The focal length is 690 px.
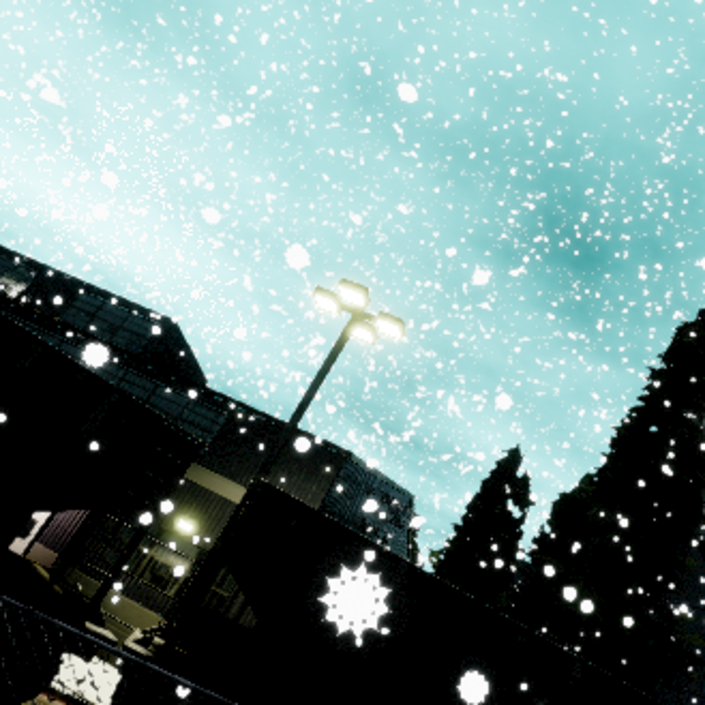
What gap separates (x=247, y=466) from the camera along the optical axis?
20.7 m

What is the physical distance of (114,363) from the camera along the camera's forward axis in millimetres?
23107

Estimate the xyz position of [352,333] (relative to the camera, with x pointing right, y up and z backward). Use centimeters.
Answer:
(8, 47, -1825)

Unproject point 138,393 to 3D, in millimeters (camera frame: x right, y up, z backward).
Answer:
(-6650, -1341, -22544)

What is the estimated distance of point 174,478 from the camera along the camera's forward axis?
10.4 meters

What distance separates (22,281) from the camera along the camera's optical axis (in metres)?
29.3

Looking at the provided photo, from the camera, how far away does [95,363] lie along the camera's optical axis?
3540 millimetres

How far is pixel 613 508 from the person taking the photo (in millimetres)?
23762

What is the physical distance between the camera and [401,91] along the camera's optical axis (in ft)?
7.53

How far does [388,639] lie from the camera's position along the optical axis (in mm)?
10694

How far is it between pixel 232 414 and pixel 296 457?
100 inches

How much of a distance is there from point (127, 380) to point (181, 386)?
74.2 inches

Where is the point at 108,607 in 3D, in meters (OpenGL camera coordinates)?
(-6.49, -6.94, -19.30)

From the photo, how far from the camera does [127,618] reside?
1907 centimetres
